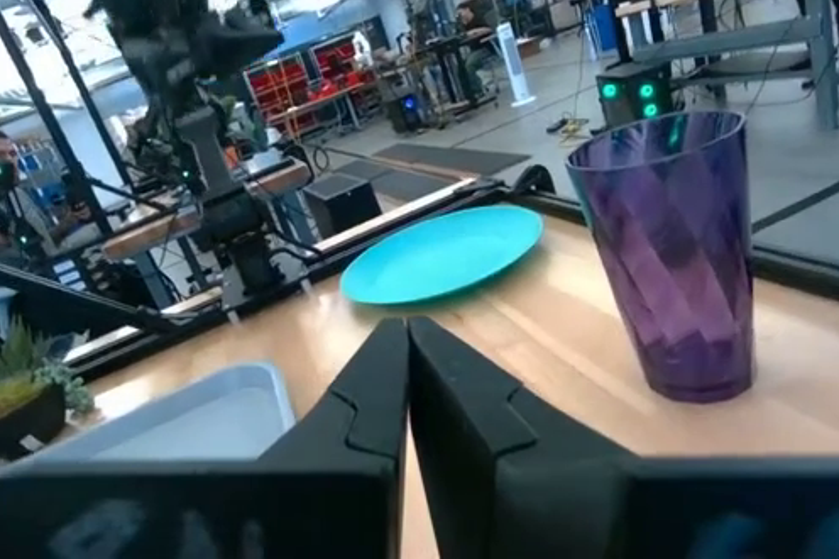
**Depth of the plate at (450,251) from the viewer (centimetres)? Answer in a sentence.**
Measured from the camera, the plate at (450,251) is 70.0 centimetres away.

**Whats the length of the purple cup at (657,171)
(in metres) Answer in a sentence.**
The span of the purple cup at (657,171) along its longest direction is 0.173 metres.

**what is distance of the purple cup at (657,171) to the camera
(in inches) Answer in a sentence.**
In this image, the depth of the purple cup at (657,171) is roughly 10.6 inches.

